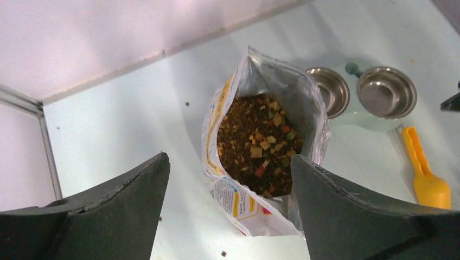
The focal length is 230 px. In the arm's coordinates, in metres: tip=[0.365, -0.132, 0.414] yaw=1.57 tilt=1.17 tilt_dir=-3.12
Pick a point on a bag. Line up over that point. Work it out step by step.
Bag: pixel (264, 75)
Going straight down, the gripper lands at: (237, 187)
Offset right in the image ≈ 0.043 m
Offset up in the image ≈ 0.145 m
Image right, in the arm's axes = (cos(yaw), sin(yaw)) = (cos(1.57), sin(1.57)) = (0.001, 1.000)
Image up, in the arm's axes = (-sin(yaw), cos(yaw)) = (-1.000, 0.001)
Move = offset right · image right + offset up · image up = 0.043 · (0.001, 1.000) + 0.145 · (-1.000, 0.001) = (-0.145, 0.043) m
Goal = tip + move = (0.365, -0.132) + (-0.145, 0.043) = (0.220, -0.089) m
Length of the move = √((-0.145)² + 0.043²) = 0.151 m
Already lined up (within 0.02 m)? 0.151 ≥ 0.02, so no
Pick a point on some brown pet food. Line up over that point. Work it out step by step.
Brown pet food: pixel (259, 141)
Going straight down, the gripper lands at: (237, 187)
Offset right in the image ≈ 0.043 m
Offset up in the image ≈ 0.079 m
Image right, in the arm's axes = (cos(yaw), sin(yaw)) = (cos(1.57), sin(1.57)) = (0.001, 1.000)
Image up, in the arm's axes = (-sin(yaw), cos(yaw)) = (-1.000, 0.001)
Move = offset right · image right + offset up · image up = 0.043 · (0.001, 1.000) + 0.079 · (-1.000, 0.001) = (-0.079, 0.043) m
Goal = tip + move = (0.365, -0.132) + (-0.079, 0.043) = (0.286, -0.089) m
Length of the move = √((-0.079)² + 0.043²) = 0.090 m
Already lined up (within 0.02 m)? 0.090 ≥ 0.02, so no
